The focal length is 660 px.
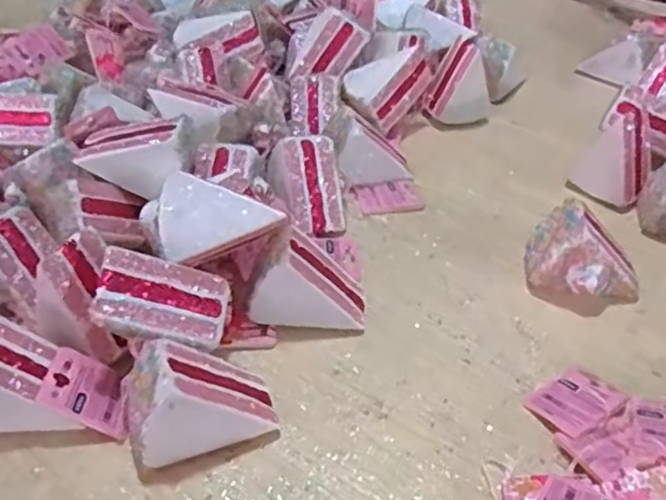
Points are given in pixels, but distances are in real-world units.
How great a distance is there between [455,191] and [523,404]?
0.866ft

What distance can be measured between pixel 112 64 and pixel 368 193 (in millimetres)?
336

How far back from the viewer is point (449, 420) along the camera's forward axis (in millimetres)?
448

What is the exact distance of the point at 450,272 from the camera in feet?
1.87

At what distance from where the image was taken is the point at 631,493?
0.38m

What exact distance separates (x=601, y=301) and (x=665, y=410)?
122 millimetres

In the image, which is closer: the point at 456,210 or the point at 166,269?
the point at 166,269

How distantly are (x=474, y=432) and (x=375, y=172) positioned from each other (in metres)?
0.29

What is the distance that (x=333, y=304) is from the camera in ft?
1.62

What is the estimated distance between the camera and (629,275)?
536 millimetres

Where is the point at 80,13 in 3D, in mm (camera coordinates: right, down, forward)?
(-309, -289, 806)

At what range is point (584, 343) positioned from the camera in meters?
0.50

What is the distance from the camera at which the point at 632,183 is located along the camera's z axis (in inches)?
24.89

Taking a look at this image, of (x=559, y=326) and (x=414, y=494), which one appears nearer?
(x=414, y=494)

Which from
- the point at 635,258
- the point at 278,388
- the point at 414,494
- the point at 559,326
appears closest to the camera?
the point at 414,494

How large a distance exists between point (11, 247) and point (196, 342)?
0.573ft

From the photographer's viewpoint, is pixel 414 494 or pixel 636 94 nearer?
pixel 414 494

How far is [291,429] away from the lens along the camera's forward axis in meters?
0.44

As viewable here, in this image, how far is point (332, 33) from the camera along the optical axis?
726 mm

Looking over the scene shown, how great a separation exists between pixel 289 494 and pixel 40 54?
60.3cm

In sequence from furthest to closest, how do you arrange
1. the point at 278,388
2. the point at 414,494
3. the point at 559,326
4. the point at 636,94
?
the point at 636,94, the point at 559,326, the point at 278,388, the point at 414,494

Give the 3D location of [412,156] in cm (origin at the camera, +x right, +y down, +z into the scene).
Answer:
(8.5, -10.0, 70.6)

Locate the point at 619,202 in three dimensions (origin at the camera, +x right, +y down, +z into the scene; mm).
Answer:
(275, -46, 633)
